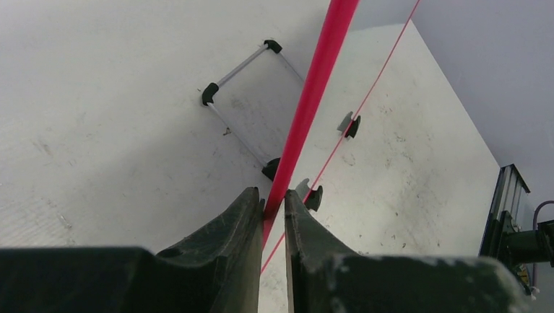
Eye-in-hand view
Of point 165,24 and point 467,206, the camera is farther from point 467,206.
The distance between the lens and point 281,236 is 32.1 centimeters.
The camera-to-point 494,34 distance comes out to 73.1 centimeters.
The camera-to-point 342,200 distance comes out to 39.4 centimeters.
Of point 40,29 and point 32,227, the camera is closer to point 32,227.
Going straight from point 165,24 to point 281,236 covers 25.0 centimeters.
